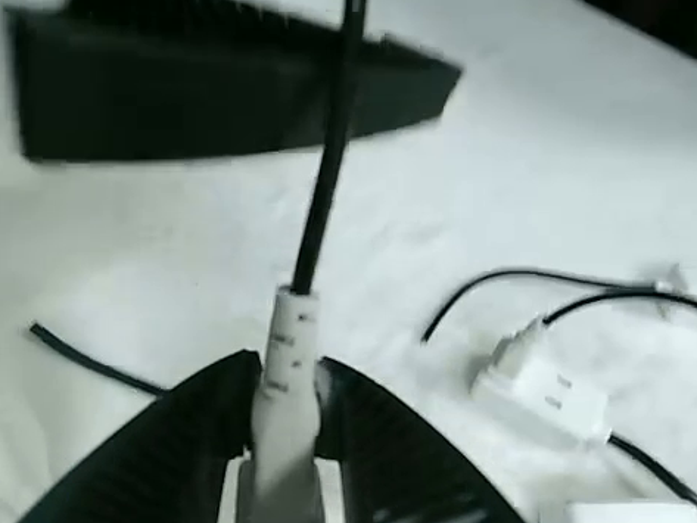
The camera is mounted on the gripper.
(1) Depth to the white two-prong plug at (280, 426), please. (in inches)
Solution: 4.6
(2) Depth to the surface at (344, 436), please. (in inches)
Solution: 4.4
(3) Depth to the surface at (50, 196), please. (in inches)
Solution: 13.3
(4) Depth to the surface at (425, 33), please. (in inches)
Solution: 18.3
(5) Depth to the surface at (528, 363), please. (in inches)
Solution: 10.4
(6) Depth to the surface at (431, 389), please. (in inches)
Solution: 11.4
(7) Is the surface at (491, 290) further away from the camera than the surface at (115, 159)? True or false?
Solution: true
